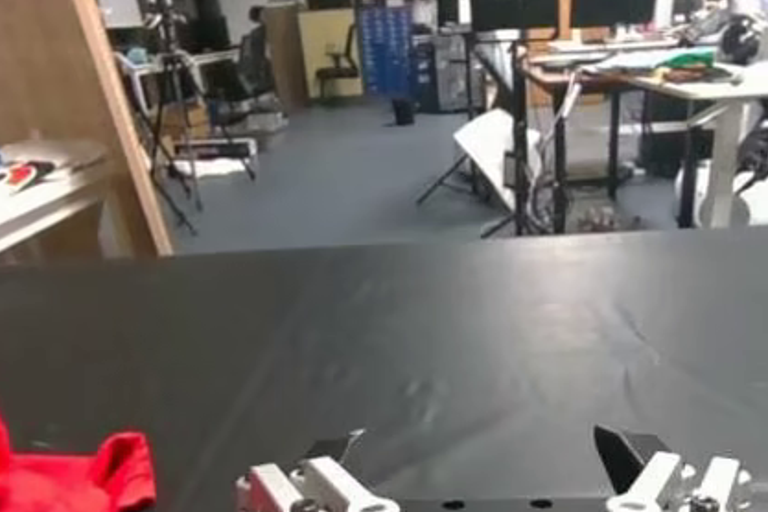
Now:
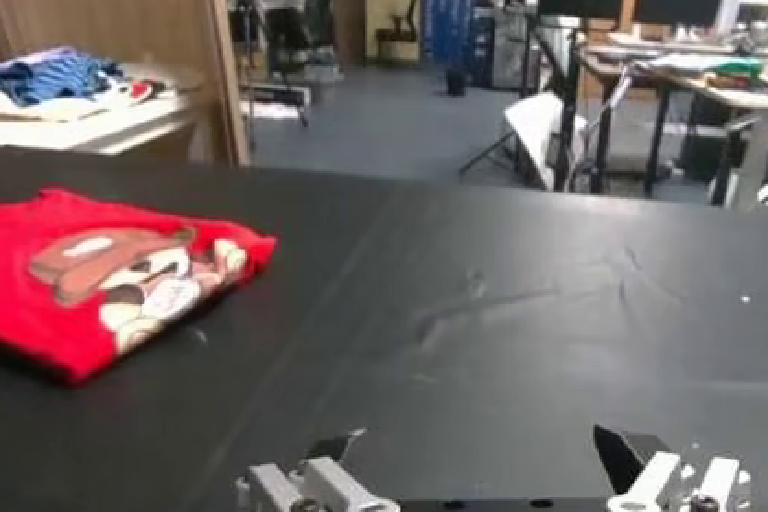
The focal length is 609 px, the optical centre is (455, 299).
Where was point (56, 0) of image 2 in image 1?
out of view
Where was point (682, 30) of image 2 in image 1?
[621, 29]
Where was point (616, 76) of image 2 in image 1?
[563, 84]
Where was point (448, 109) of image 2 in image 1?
[398, 139]
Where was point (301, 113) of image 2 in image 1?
[247, 165]
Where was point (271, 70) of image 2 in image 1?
[213, 125]
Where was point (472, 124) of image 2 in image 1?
[424, 151]
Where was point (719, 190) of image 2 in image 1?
[687, 187]
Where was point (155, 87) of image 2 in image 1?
[41, 169]
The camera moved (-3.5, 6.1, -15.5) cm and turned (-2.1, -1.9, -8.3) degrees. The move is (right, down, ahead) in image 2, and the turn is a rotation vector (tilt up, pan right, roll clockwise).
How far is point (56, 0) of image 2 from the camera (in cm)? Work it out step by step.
Same point in image 1: out of view, so can't triangulate
Depth by eye ≈ 142.6 cm
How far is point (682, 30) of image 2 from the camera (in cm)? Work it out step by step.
Same point in image 1: (621, 29)
Lens distortion: small
Corrected for the turn = (621, 29) rotated by (2.1, 1.9, 8.3) degrees = (686, 28)
Disparity in x = 686 - 682 = 4 px, too small to triangulate
Depth by eye ≈ 370.0 cm
